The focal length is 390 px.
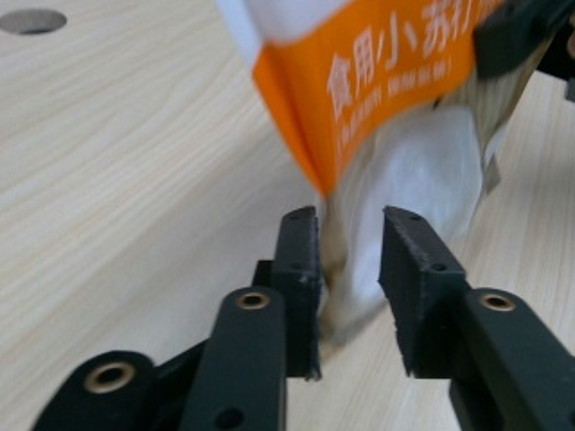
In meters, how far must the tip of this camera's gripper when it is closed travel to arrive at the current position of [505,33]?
0.089

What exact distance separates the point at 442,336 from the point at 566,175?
262 mm

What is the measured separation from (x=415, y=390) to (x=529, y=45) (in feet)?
0.468

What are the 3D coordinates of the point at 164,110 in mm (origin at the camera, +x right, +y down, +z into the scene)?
(-84, -72, 274)

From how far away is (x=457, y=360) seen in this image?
0.075m

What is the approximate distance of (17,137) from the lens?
0.798 ft

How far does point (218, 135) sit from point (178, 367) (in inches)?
8.30

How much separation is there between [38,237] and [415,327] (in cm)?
19.1

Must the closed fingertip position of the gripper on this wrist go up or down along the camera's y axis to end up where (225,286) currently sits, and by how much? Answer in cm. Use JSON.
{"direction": "down", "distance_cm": 2.6}

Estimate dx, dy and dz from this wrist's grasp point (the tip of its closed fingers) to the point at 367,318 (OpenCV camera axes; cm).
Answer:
(2.0, 4.2, 7.1)

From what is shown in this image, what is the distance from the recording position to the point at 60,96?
0.898 ft

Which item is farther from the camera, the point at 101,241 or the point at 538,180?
the point at 538,180

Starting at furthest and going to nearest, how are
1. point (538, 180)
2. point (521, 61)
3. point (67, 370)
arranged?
1. point (538, 180)
2. point (67, 370)
3. point (521, 61)

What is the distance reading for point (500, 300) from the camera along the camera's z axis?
7.0cm

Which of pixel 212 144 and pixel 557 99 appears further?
pixel 557 99

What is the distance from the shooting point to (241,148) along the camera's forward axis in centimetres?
25.6

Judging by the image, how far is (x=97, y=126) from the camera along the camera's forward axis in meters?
0.257

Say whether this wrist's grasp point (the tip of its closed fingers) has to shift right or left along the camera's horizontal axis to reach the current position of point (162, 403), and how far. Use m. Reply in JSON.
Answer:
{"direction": "left", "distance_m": 0.038}

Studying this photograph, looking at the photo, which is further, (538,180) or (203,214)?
(538,180)

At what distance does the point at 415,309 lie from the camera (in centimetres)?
7.8

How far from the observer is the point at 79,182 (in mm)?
225

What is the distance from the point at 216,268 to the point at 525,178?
218 mm

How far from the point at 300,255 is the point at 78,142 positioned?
0.705 ft

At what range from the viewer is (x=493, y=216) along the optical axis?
235mm

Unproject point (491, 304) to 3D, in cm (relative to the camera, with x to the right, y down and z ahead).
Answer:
(3.8, 1.6, 6.9)

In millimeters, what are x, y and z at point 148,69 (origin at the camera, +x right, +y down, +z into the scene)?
(-105, -112, 305)

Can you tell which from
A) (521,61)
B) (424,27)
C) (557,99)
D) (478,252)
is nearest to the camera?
(424,27)
